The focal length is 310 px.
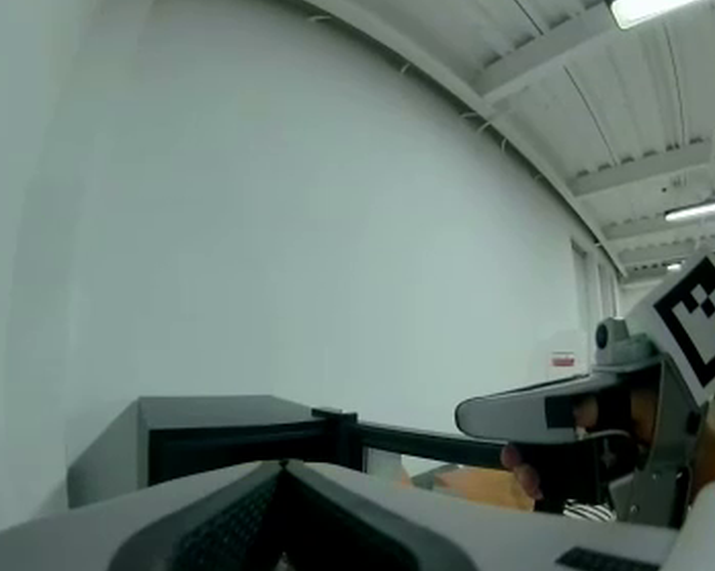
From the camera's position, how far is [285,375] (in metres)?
0.890

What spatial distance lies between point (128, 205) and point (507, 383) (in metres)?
2.091

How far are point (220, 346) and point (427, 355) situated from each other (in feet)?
2.949

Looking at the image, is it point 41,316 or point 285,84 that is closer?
point 41,316

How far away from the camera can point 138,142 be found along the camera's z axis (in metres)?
0.696

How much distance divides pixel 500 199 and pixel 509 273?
1.725 ft

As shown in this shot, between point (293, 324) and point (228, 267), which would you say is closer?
point (228, 267)

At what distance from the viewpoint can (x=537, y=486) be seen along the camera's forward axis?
0.187m

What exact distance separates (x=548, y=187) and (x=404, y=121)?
7.466ft

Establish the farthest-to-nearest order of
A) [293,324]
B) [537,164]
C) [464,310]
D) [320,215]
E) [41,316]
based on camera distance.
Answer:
[537,164] > [464,310] > [320,215] > [293,324] > [41,316]

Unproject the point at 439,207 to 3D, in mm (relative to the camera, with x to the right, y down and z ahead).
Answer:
(419, -391, 1592)

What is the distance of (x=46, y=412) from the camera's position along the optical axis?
0.411 meters

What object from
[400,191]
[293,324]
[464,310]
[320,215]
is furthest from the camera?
[464,310]

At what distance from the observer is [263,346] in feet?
2.810

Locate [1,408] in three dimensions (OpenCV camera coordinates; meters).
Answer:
(-0.723, 0.251, 0.341)

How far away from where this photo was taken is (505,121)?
81.12 inches

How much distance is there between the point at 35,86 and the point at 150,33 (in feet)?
1.919

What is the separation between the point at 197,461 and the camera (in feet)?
1.296

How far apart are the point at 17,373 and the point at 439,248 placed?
162.3cm

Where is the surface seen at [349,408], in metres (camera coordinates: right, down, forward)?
(-0.017, 0.423, 1.030)

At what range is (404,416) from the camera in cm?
120.8

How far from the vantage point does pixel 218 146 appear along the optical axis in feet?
2.832

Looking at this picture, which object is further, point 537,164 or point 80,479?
point 537,164
